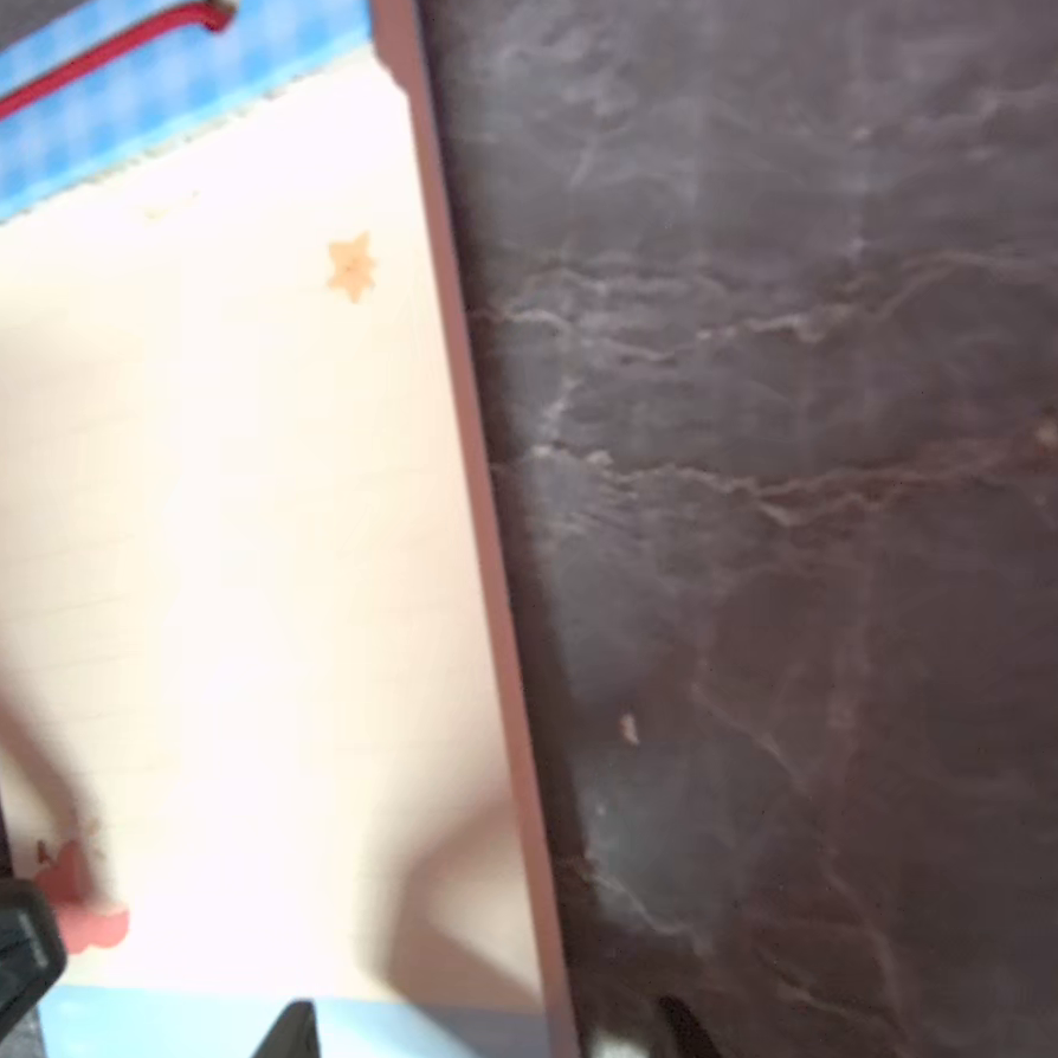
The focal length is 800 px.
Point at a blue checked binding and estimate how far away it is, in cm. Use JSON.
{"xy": [197, 76], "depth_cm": 9.5}
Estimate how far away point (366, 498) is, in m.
0.10
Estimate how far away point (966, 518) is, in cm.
8.6
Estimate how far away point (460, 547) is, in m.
0.10
